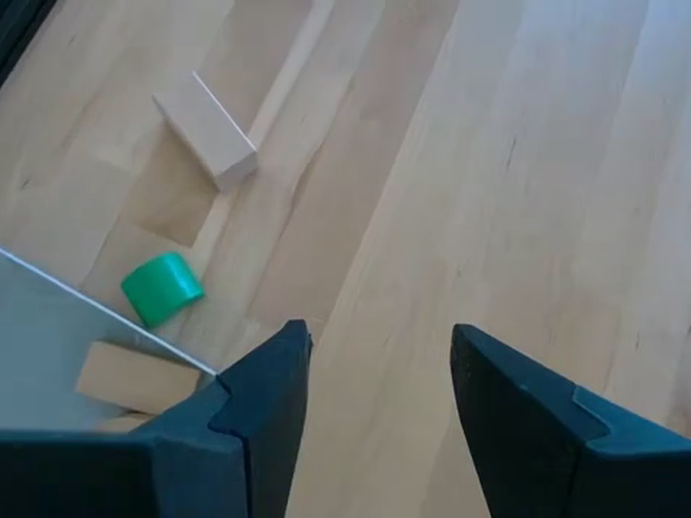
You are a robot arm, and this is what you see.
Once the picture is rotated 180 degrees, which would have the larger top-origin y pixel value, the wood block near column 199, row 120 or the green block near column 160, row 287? The wood block.
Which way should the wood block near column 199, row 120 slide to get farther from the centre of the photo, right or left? Left.
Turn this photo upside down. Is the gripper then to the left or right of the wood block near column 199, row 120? Left.
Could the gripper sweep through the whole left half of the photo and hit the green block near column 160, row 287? Yes.
